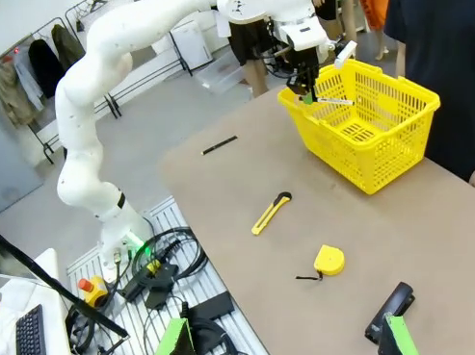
For a grab at the centre of this view, which way would the grab be too far relative to the yellow basket at pixel (398,142), right or left? Format: JSON

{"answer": "left"}

If the rounded yellow tape measure gets towed away from the middle of the image, which side goes first, right or left? Format: JSON

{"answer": "right"}

